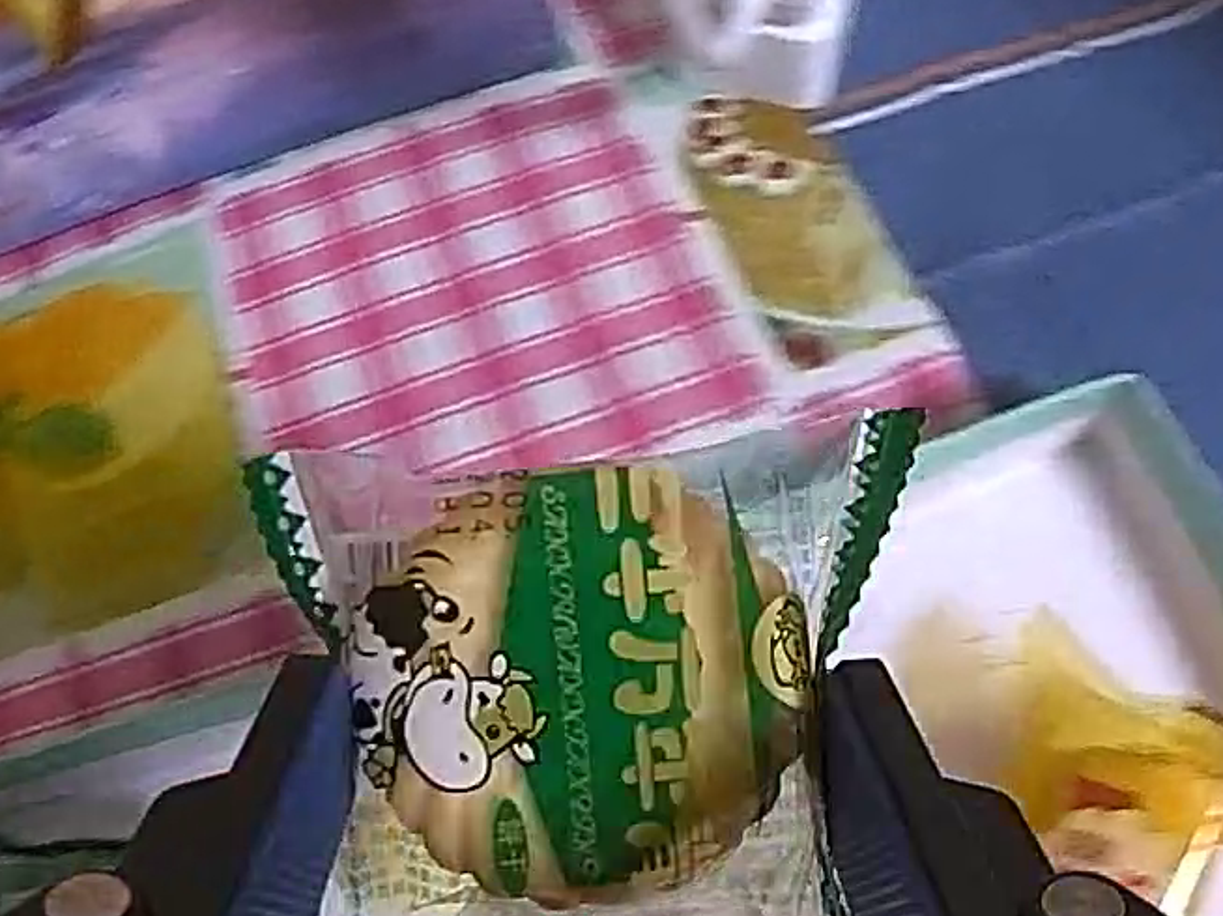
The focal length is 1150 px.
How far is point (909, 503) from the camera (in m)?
0.258
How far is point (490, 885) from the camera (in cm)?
11.0
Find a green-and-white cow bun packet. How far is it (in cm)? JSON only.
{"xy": [575, 660], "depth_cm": 11.6}
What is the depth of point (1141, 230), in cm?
29.5
